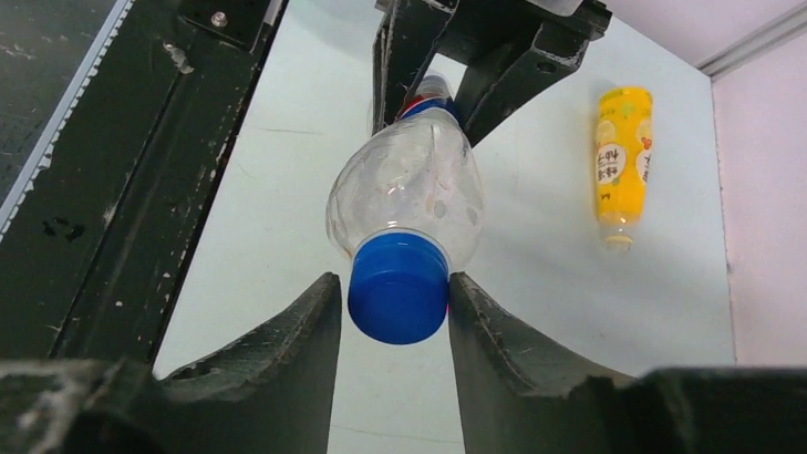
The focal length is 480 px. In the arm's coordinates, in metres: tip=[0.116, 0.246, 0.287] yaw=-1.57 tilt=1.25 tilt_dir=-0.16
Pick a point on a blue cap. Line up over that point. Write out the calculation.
Blue cap: at (397, 287)
Spot straight below the gripper: (392, 282)
Error right in the picture ~ -0.006 m
Error up in the picture ~ -0.006 m
Picture right, in the arm's axes = (cos(yaw), sin(yaw)) = (cos(-1.57), sin(-1.57)) = (0.001, -1.000)
Picture up, in the arm's axes = (-sin(yaw), cos(yaw)) = (1.000, 0.001)
Move = error right * picture right + error up * picture up = -0.006 * (0.001, -1.000) + (-0.006) * (1.000, 0.001) = (-0.006, 0.006) m
Target = tip + move = (0.116, 0.246) + (-0.006, 0.006) = (0.110, 0.252) m
Length of the move = sqrt((-0.006)**2 + 0.006**2) = 0.008 m
Lined up before moving (within 0.02 m)? 0.008 < 0.02, so yes
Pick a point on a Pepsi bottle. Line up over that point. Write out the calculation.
Pepsi bottle: at (410, 186)
Spot straight below the gripper: (392, 282)
Error right in the picture ~ 0.008 m
Error up in the picture ~ 0.035 m
Picture right, in the arm's axes = (cos(yaw), sin(yaw)) = (cos(-1.57), sin(-1.57)) = (0.001, -1.000)
Picture up, in the arm's axes = (-sin(yaw), cos(yaw)) = (1.000, 0.001)
Move = error right * picture right + error up * picture up = 0.008 * (0.001, -1.000) + 0.035 * (1.000, 0.001) = (0.035, -0.008) m
Target = tip + move = (0.116, 0.246) + (0.035, -0.008) = (0.151, 0.238) m
Length of the move = sqrt(0.035**2 + (-0.008)**2) = 0.036 m
Lined up before moving (within 0.02 m)? 0.036 >= 0.02, so no
